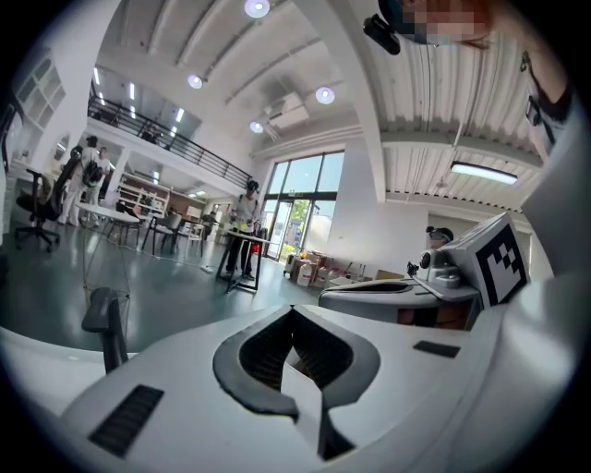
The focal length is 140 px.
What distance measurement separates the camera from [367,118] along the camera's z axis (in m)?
1.204

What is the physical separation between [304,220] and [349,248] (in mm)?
1880

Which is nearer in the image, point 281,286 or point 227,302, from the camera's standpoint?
point 227,302

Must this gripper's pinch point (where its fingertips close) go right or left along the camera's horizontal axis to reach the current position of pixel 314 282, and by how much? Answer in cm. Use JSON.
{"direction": "right", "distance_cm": 51.7}

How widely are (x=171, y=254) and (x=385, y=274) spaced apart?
4.510 m

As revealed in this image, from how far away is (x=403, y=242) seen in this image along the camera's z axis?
2.754 metres

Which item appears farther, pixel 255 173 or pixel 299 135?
pixel 255 173

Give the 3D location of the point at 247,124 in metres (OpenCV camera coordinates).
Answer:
(-2.112, -5.241, 5.486)

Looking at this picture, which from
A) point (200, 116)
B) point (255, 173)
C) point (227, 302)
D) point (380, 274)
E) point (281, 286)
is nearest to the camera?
point (227, 302)

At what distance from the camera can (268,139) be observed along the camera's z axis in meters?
6.035

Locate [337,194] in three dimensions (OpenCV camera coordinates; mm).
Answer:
(1325, -1165, 3912)

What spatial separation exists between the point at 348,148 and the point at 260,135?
4.717 meters

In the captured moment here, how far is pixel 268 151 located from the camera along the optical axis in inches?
233.33

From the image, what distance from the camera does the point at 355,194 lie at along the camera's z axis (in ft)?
11.835

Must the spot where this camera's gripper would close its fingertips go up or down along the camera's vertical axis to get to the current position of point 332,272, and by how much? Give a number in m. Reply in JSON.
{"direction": "down", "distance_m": 0.816}

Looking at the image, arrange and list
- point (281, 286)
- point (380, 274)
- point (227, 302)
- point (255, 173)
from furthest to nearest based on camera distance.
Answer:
point (255, 173) > point (380, 274) > point (281, 286) > point (227, 302)

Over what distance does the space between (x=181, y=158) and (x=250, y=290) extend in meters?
5.376

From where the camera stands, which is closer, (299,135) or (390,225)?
(390,225)

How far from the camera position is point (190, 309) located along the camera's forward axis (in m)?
0.984

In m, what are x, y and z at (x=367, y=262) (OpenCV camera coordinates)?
(1.833, 0.699, 3.111)

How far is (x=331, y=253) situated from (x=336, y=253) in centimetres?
15.5

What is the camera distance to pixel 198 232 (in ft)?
9.208

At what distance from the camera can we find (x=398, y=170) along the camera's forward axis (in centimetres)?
219.9

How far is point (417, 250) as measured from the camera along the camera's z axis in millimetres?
2525

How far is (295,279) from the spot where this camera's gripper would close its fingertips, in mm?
3297

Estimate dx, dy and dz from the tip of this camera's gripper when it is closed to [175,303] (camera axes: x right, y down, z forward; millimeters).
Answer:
(-1060, 576, 859)

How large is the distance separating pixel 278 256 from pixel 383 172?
4.106 meters
